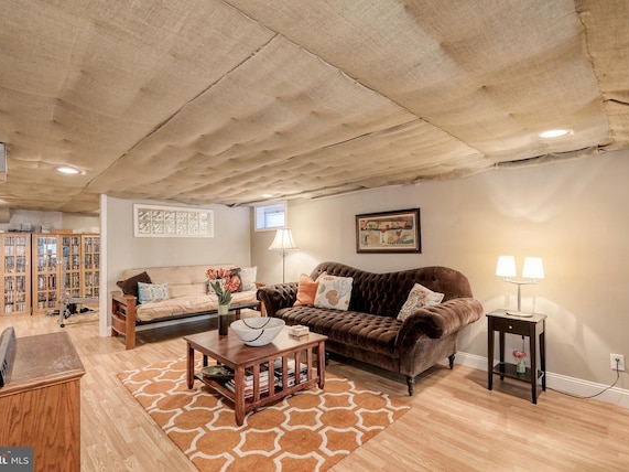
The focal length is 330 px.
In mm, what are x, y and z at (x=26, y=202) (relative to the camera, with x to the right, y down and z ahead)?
(-4754, -555, 5324)

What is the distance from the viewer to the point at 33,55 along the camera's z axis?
127 cm

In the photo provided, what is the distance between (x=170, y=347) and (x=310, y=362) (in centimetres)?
222

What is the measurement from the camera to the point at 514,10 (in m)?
1.08

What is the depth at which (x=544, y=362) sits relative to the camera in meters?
2.87

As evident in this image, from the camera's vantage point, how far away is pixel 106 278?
4.66 meters

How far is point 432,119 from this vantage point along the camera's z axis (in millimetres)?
2004

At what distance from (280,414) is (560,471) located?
1737mm

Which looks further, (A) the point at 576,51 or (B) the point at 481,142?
(B) the point at 481,142

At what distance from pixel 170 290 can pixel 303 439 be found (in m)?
3.61

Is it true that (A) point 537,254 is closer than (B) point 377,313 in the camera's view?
Yes

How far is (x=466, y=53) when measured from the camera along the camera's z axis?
1.32 m

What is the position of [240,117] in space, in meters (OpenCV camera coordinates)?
(-0.44, -0.70, 1.93)

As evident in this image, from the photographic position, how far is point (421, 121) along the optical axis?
2.06m

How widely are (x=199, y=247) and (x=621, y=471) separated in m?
5.51

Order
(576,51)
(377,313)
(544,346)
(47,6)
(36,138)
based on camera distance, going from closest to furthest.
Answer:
(47,6) → (576,51) → (36,138) → (544,346) → (377,313)

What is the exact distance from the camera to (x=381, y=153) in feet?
9.05

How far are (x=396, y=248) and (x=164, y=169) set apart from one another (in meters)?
2.73

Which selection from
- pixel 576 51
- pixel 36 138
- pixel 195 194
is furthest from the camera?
pixel 195 194

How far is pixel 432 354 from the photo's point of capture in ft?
9.82

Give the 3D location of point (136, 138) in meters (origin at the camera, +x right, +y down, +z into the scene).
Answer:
(-1.24, -0.68, 2.25)

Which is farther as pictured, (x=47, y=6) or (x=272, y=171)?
(x=272, y=171)

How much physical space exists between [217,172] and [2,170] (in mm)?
1623
